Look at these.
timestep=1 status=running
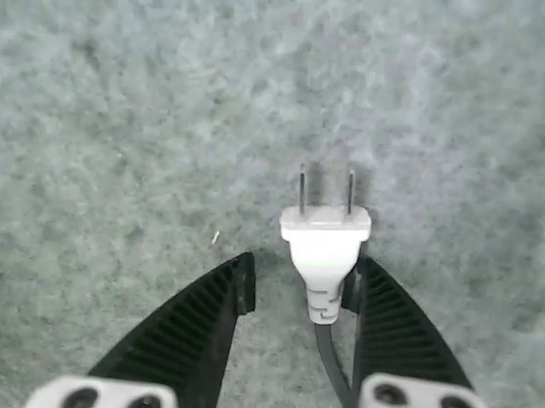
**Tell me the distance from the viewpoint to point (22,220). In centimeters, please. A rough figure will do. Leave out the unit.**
12

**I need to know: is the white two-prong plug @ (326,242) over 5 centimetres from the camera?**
yes

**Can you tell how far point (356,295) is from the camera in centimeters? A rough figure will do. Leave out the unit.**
11

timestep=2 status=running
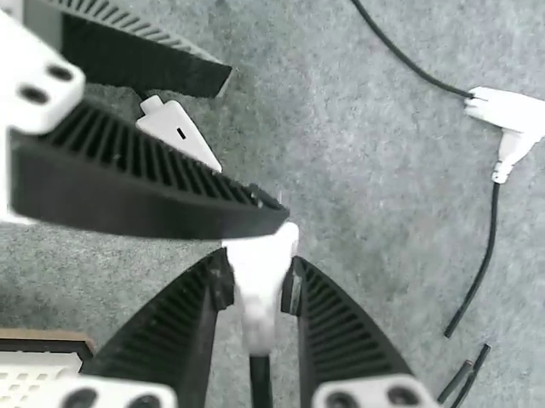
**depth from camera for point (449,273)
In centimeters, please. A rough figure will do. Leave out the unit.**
29

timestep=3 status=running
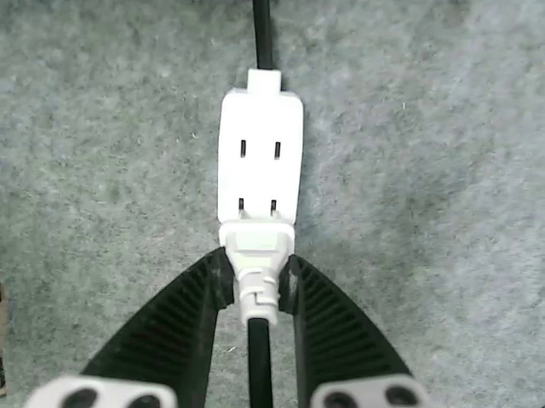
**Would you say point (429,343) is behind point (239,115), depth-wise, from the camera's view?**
yes

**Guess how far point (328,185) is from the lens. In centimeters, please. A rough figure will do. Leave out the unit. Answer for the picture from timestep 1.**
11

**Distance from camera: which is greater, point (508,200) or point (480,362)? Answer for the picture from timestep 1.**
point (480,362)

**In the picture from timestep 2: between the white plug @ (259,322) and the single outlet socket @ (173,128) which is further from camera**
single outlet socket

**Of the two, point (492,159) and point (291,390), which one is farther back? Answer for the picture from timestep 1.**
point (291,390)

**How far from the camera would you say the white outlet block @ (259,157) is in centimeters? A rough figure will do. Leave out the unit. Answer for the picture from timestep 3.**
13

